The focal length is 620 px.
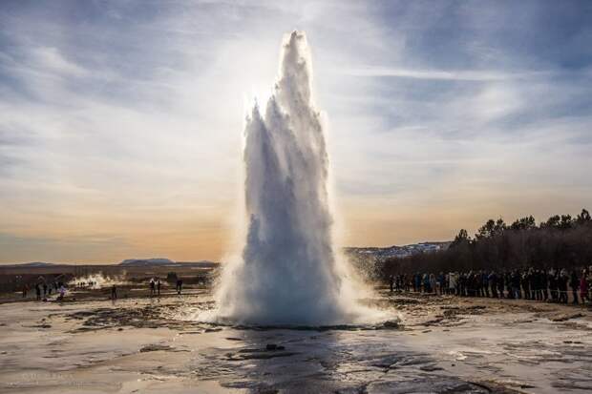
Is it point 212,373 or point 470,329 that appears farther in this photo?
point 470,329

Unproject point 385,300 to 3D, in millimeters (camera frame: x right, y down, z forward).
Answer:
(5475, 6382, 38125)

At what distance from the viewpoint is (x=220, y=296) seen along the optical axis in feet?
88.7

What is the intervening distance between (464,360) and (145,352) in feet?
26.0

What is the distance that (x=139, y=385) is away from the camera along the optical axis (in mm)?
11656

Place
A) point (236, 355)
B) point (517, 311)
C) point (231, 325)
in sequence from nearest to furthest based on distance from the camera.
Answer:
point (236, 355), point (231, 325), point (517, 311)

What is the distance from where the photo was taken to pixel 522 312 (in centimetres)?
2622

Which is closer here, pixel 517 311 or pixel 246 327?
pixel 246 327

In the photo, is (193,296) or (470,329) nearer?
(470,329)

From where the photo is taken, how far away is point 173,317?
27.1 meters

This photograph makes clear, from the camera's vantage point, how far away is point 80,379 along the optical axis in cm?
1242

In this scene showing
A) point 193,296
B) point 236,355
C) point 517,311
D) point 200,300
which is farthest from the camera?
point 193,296

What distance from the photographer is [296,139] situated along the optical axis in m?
26.9

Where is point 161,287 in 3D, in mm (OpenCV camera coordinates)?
(-15267, 10323, 70750)

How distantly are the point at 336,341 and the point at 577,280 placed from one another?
18172 millimetres

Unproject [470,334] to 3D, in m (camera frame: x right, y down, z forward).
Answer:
(5.31, 4.19, 18.95)

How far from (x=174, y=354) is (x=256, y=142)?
43.1 ft

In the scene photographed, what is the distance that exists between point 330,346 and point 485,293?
27175mm

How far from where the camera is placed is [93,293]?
57812 mm

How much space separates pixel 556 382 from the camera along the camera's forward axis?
446 inches

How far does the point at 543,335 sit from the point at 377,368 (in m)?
7.48

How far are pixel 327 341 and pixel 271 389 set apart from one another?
6.81 metres

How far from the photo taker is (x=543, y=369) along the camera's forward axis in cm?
1259
